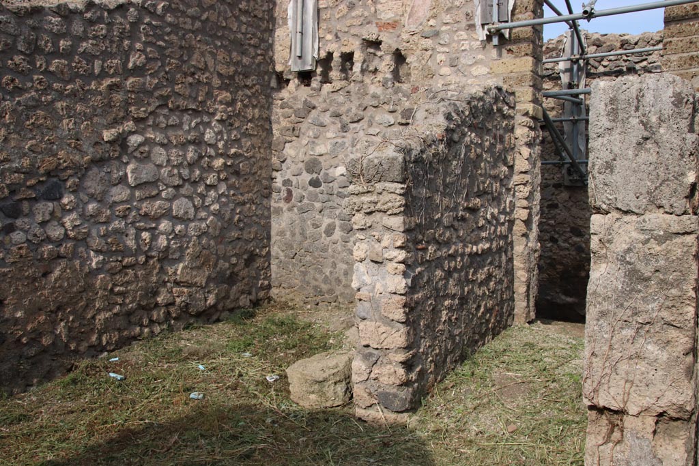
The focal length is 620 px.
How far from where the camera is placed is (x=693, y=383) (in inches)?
107

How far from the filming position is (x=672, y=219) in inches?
106

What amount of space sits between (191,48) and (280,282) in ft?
9.30

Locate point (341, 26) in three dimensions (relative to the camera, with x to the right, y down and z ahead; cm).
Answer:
(-9, -226, 676)

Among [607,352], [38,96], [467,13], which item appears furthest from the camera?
[467,13]

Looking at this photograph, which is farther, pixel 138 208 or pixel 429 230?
pixel 138 208

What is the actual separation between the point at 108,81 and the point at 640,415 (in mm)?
4846

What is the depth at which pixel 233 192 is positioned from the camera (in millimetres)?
6805

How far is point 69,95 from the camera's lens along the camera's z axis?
5.13 metres

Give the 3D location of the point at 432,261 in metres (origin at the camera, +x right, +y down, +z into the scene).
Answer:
(0.62, 0.21, 4.61)

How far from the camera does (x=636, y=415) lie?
2.79 m

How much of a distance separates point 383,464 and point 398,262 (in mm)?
1296

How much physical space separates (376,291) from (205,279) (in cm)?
277

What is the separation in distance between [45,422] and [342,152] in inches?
155

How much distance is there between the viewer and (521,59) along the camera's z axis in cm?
586

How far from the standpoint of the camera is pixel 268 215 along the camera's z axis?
737cm

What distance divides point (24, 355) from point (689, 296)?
4656 millimetres

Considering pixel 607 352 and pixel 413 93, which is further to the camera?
pixel 413 93

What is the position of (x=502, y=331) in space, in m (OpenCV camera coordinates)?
(1.50, 0.97, 6.06)

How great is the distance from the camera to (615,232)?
279cm

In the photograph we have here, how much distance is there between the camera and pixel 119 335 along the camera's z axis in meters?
5.65

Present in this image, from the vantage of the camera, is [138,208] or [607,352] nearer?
[607,352]

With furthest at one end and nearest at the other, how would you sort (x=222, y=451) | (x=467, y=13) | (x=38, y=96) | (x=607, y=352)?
(x=467, y=13) → (x=38, y=96) → (x=222, y=451) → (x=607, y=352)
